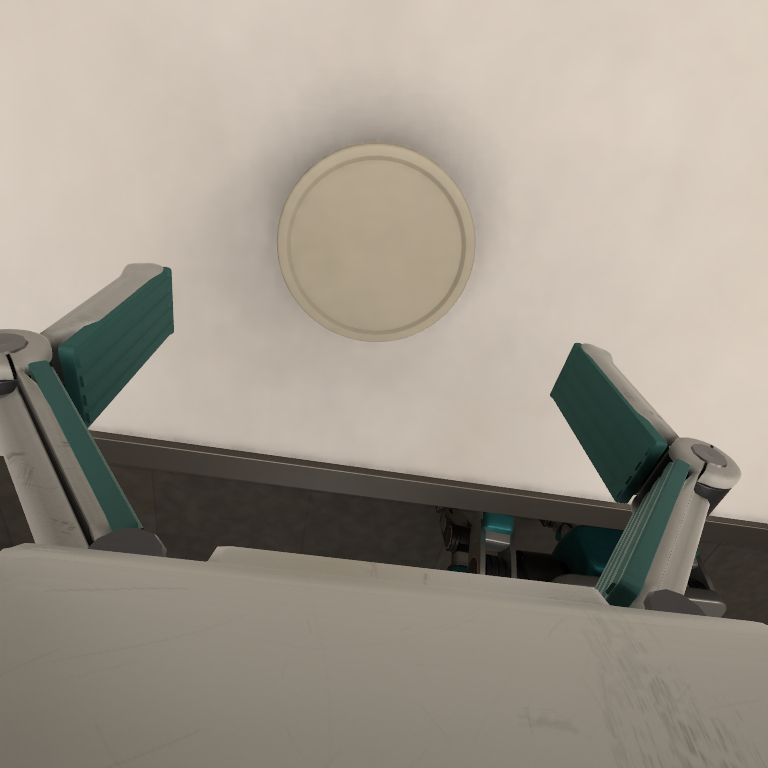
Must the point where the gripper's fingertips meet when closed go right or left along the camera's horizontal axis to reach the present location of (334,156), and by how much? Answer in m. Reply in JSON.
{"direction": "left", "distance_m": 0.020}

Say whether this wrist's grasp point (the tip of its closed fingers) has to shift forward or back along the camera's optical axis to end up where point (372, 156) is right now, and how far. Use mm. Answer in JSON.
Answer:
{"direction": "forward", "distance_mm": 40}

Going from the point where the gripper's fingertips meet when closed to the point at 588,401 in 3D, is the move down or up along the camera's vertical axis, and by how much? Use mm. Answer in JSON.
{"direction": "down", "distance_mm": 24}

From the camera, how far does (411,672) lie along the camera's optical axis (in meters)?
0.04

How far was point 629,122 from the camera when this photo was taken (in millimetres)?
257

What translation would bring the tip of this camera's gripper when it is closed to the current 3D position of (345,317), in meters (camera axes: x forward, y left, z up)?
(0.084, 0.019, 0.019)

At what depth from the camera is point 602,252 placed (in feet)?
0.97

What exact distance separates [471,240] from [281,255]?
3.77 inches

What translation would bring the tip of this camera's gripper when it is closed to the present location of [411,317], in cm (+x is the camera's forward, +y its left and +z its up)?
(8.5, -1.8, 1.9)

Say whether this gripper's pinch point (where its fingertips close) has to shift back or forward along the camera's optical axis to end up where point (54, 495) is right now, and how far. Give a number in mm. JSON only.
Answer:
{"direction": "back", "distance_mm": 91}

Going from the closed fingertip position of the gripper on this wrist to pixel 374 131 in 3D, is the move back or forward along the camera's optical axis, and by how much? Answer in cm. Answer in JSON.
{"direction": "forward", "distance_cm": 8.6}

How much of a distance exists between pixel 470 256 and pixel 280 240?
3.77 inches

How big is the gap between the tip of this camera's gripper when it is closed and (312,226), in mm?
89

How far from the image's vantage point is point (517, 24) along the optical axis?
233 millimetres

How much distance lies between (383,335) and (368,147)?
0.309ft

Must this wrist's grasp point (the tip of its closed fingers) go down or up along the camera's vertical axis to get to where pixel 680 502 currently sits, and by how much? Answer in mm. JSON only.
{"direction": "down", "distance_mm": 45}

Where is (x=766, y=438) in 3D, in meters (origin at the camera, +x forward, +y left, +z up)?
(0.382, -0.314, -0.045)

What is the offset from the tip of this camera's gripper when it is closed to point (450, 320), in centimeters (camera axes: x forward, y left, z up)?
(14.8, -4.8, 2.6)

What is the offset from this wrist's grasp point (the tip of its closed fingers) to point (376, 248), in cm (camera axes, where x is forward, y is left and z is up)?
(6.4, 0.1, 5.1)

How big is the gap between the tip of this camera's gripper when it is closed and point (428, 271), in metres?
0.09
